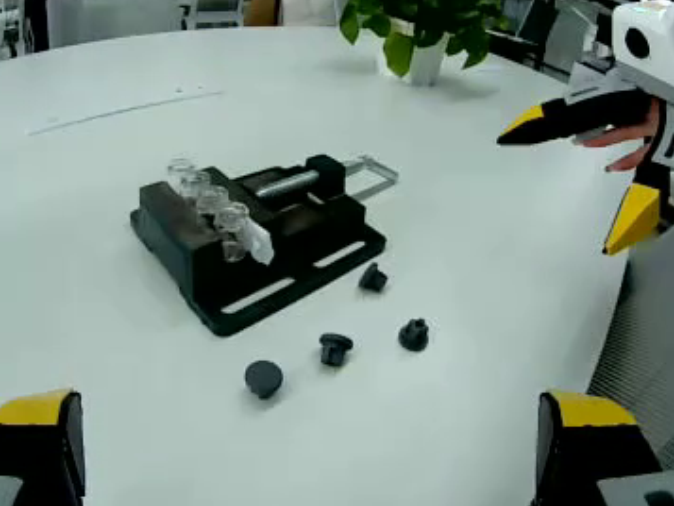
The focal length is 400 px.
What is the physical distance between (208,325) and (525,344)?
209 mm

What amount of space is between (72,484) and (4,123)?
58.0cm

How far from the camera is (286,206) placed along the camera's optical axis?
29.2 centimetres

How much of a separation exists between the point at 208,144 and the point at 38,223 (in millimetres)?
208

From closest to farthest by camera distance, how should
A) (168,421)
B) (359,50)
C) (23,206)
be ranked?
1. (168,421)
2. (23,206)
3. (359,50)

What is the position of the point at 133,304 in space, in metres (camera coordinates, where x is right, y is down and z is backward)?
(-0.125, 0.034, -0.222)

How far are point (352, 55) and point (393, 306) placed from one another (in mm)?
879

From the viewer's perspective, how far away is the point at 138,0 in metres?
1.017

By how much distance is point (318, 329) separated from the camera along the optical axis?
0.237 meters

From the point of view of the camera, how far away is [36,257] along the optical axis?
0.231m

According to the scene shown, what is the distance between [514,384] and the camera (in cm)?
22.3

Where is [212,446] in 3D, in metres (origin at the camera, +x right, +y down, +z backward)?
(-0.057, 0.093, -0.166)

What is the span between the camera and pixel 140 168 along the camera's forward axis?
34.8 centimetres

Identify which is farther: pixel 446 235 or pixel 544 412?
pixel 446 235

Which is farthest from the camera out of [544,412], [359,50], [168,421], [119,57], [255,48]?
[359,50]

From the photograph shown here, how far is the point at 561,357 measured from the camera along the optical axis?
24.5 centimetres

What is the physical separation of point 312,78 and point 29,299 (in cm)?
63.7

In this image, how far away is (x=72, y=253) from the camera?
242 millimetres

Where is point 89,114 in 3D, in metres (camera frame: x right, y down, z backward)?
(-0.334, -0.186, -0.440)

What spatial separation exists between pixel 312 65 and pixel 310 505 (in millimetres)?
828

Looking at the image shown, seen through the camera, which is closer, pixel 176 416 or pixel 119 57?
pixel 176 416

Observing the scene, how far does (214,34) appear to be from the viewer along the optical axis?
996 millimetres
